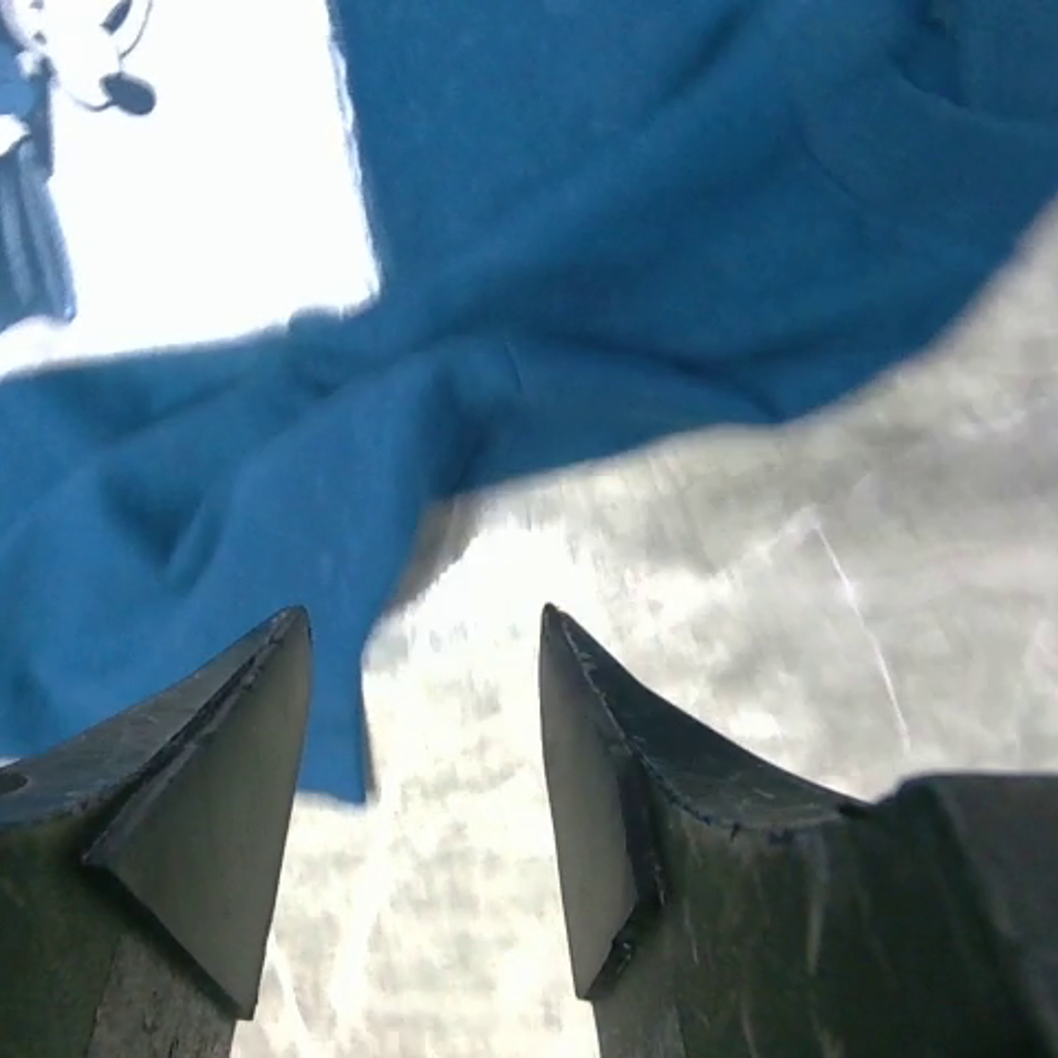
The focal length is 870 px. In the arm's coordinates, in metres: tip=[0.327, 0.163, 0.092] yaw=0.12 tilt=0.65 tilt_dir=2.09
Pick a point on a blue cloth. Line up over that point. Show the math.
Blue cloth: pixel (662, 219)
Where the gripper would land: (524, 510)
Gap right in the image ≈ 0.031 m
Gap up in the image ≈ 0.071 m
Image right, in the arm's axes = (cos(yaw), sin(yaw)) = (cos(0.12), sin(0.12)) = (0.993, 0.120)
Image up, in the arm's axes = (-sin(yaw), cos(yaw)) = (-0.120, 0.993)
Move = gap right × image right + gap up × image up = 0.031 × (0.993, 0.120) + 0.071 × (-0.120, 0.993) = (0.022, 0.074) m
Goal = tip + move = (0.327, 0.163) + (0.022, 0.074) = (0.349, 0.237) m
Distance to move = √(0.022² + 0.074²) = 0.077 m
Lined up already (within 0.02 m)? 0.077 ≥ 0.02, so no
